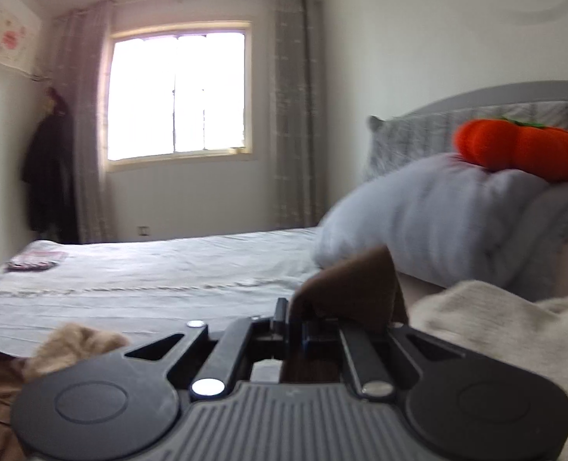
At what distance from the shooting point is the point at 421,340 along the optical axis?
0.075 meters

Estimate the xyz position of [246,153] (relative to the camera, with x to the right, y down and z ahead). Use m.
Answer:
(-0.324, -0.675, 2.438)

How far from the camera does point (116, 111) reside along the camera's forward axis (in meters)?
2.186

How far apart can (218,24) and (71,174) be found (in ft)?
6.119

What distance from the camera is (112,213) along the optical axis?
222.8cm

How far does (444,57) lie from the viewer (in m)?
0.965

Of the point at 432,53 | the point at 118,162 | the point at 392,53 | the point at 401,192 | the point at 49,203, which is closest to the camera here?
the point at 401,192

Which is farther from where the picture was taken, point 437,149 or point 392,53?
point 392,53

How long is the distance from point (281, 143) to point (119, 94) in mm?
1622

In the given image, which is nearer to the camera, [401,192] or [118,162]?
[401,192]

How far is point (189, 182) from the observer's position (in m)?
2.363

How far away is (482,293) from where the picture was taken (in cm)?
20.1

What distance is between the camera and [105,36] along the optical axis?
1.805 meters

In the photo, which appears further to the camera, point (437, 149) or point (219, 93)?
point (219, 93)

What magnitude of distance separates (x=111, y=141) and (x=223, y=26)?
1487mm

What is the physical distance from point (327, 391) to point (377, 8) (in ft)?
6.699

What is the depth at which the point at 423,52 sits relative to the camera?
43.02 inches

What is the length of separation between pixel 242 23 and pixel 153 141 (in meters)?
1.371

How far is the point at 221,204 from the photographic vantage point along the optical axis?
7.977 ft

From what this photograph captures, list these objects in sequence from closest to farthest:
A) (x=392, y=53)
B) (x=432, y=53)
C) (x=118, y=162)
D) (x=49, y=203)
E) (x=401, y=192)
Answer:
(x=401, y=192), (x=432, y=53), (x=392, y=53), (x=49, y=203), (x=118, y=162)

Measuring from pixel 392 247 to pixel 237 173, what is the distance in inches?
83.03

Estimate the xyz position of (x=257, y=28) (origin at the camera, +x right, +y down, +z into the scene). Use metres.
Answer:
(-0.263, -1.858, 2.172)

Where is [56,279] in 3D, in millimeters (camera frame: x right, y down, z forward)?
(-858, 174, 824)
